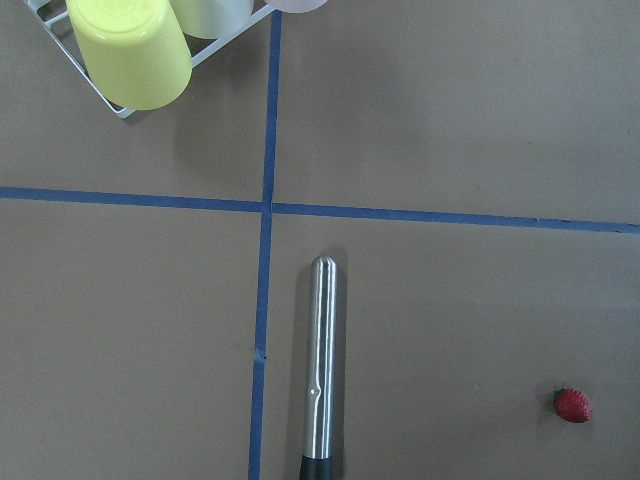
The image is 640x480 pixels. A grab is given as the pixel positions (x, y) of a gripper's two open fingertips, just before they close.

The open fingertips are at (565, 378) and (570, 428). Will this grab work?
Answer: Yes

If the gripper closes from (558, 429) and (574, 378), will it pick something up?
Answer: Yes

